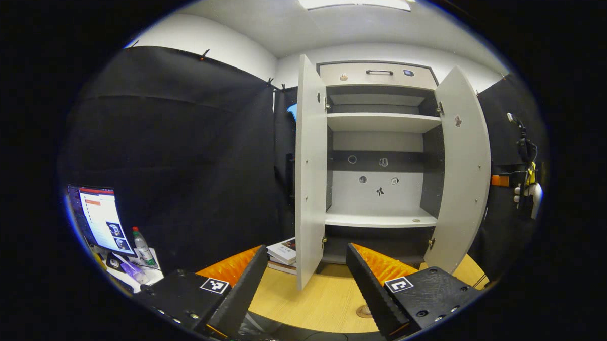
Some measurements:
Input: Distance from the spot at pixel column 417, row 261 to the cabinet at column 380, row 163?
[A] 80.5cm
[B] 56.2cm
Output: [B]
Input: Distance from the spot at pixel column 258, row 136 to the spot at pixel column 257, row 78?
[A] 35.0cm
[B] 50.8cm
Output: [B]
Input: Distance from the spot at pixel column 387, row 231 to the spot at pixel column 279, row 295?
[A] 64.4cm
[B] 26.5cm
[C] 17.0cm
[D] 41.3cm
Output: [A]
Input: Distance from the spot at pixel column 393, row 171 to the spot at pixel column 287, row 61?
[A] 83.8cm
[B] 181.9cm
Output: [B]
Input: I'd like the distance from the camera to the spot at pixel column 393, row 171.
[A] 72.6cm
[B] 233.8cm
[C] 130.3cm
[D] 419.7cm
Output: [A]
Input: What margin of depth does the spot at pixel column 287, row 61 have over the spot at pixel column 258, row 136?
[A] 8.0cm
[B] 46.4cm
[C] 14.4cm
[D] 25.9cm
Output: [B]
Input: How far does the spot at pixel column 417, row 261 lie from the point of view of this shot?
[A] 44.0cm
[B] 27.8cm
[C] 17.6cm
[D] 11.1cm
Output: [A]
